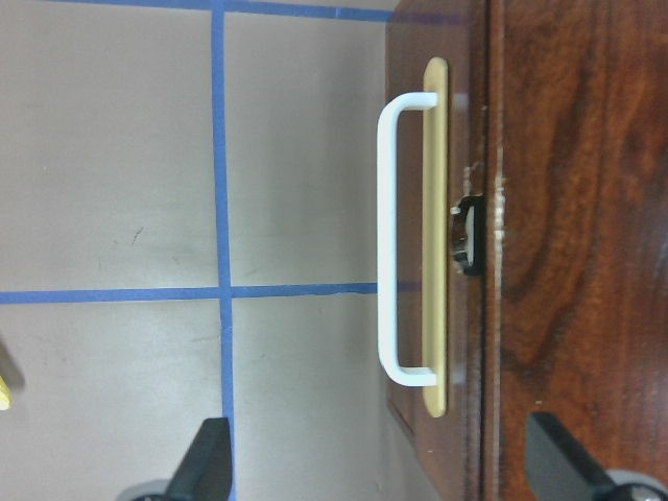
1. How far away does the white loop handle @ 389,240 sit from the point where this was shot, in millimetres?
Approx. 275 millimetres
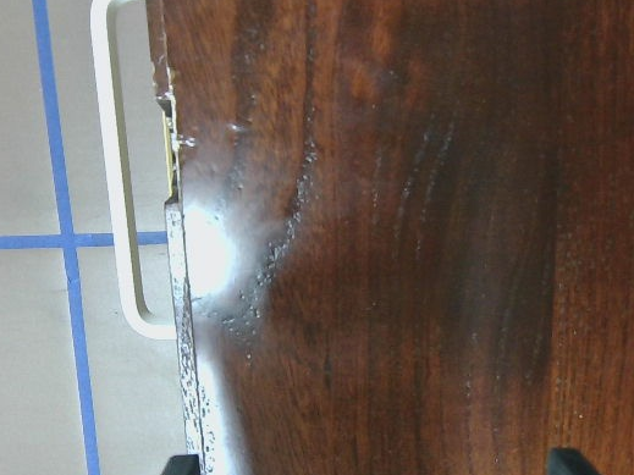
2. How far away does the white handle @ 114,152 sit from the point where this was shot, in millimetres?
Approx. 270 millimetres
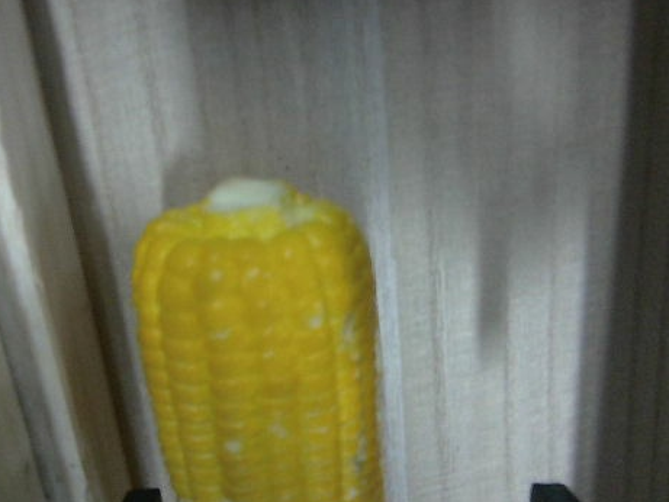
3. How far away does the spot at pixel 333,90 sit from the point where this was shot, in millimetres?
Approx. 164 millimetres
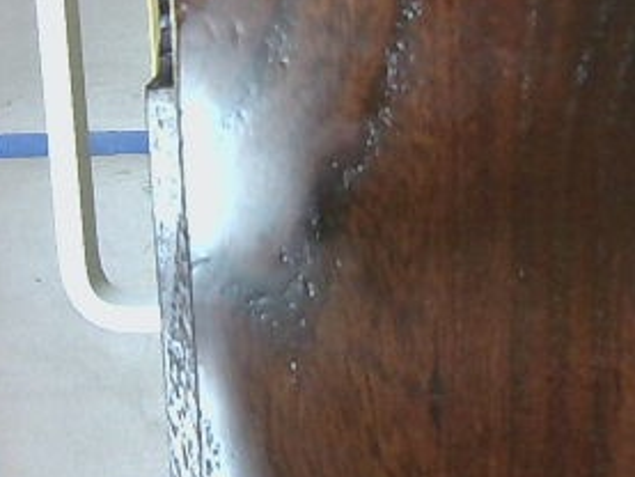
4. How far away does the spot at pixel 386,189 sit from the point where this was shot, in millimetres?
Approx. 229 millimetres
